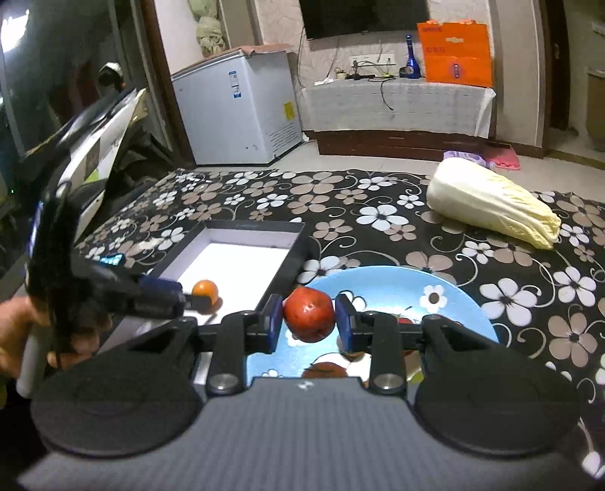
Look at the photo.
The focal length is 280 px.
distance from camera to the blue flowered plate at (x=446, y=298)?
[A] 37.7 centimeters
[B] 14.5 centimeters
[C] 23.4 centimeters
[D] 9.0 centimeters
C
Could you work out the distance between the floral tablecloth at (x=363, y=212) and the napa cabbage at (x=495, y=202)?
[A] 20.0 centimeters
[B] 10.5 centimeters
A
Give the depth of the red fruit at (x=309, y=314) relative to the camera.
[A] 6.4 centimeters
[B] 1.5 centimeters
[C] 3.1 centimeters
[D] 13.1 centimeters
D
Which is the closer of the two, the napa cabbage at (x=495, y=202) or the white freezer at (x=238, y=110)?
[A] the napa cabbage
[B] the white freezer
A
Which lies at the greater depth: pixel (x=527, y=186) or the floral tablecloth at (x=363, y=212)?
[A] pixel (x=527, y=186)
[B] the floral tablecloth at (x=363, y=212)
A
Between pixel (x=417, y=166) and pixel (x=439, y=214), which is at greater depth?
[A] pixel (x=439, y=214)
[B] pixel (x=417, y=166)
B
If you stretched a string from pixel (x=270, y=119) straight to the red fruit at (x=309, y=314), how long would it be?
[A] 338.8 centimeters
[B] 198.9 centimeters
B
